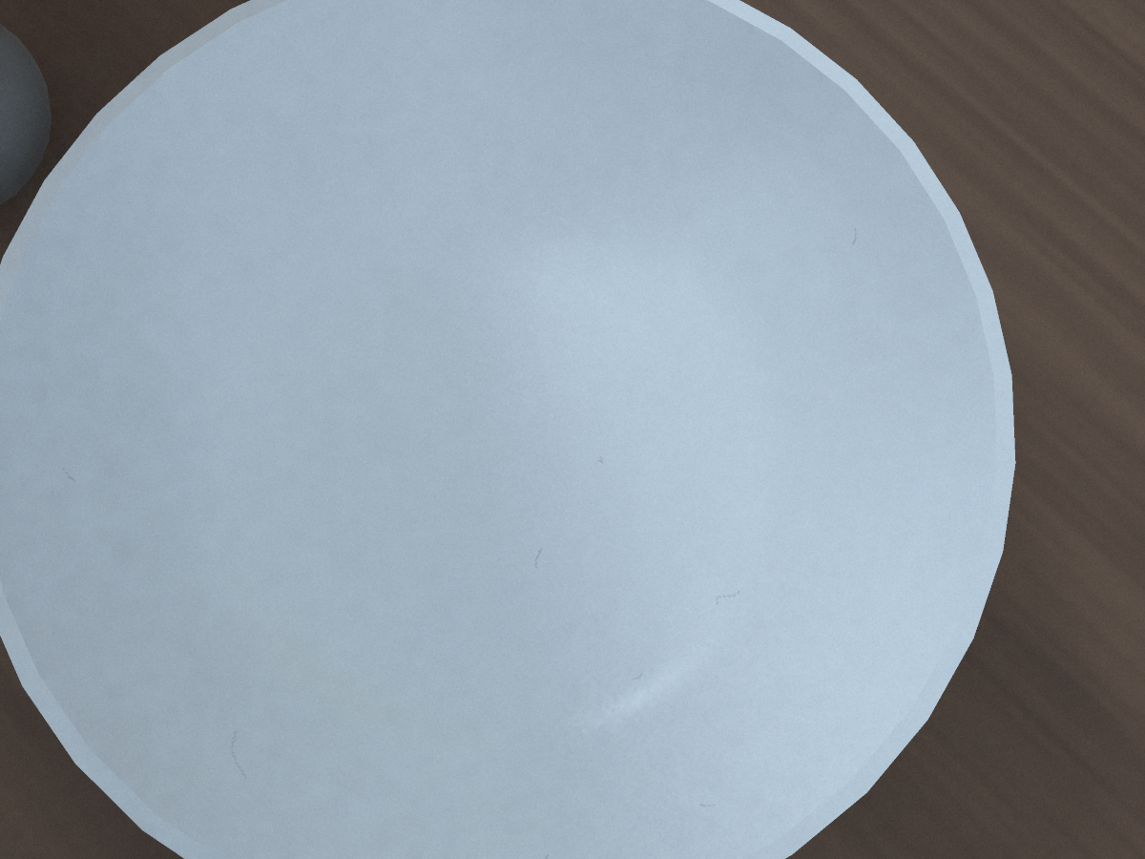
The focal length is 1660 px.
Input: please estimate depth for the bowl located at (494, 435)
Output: About 306 millimetres.
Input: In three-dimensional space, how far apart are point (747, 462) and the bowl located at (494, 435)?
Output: Roughly 47 millimetres.
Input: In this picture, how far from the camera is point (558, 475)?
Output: 304 millimetres.
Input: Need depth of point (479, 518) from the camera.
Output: About 302 millimetres from the camera.
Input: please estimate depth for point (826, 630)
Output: Estimated at 282 millimetres.
